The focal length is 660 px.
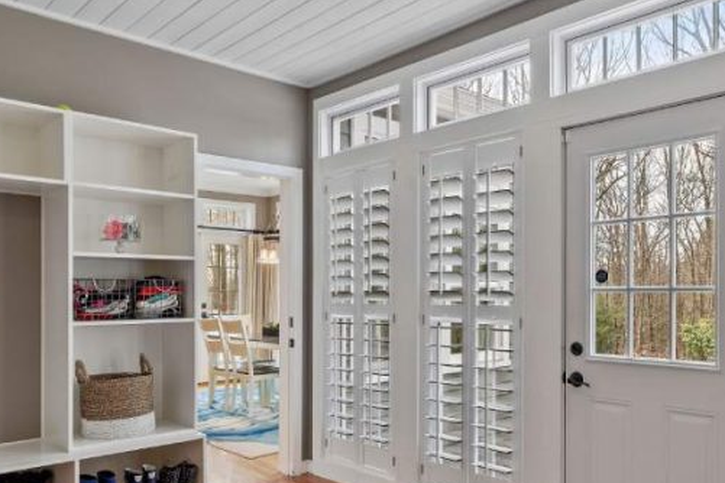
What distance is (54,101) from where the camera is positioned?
381 centimetres

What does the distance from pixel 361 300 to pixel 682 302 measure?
2.11 metres

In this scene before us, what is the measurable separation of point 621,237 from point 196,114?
9.03 ft

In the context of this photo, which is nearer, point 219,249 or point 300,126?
point 300,126

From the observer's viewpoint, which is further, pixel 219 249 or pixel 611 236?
pixel 219 249

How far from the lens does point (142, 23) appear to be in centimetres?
393

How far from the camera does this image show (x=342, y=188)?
14.9ft

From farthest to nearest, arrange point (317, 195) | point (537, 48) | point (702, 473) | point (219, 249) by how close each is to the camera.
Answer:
point (219, 249) → point (317, 195) → point (537, 48) → point (702, 473)

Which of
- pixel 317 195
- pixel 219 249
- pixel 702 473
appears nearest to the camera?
pixel 702 473

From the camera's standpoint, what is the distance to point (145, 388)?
356cm

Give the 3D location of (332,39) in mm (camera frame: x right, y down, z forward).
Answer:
(-158, -1181, 4068)

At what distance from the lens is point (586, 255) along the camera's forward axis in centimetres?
312

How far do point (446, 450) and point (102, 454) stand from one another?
1.84m

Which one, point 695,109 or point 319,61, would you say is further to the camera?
point 319,61

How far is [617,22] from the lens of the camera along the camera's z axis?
3.15m

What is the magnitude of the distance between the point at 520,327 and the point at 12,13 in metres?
3.10

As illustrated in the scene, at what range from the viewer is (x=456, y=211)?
3.73 metres

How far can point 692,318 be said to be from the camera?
2.70 meters

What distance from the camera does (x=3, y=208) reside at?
11.8ft

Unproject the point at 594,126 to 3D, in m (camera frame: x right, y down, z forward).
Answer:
(1.12, -0.55, 3.13)

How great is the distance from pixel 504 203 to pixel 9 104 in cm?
244

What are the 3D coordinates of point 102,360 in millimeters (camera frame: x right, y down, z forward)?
(-1455, 691, 3822)

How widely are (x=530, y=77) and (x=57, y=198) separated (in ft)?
8.19
